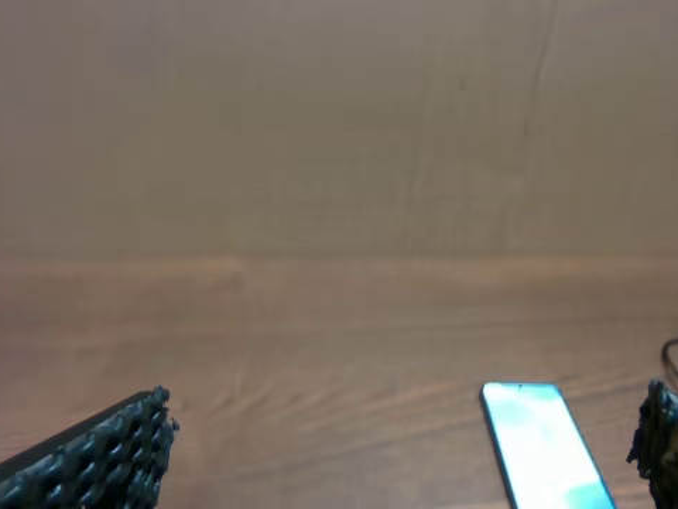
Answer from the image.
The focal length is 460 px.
* **EE-frame delta to the phone (cm):** right by 12.4 / down by 23.2 / forward by 16.6
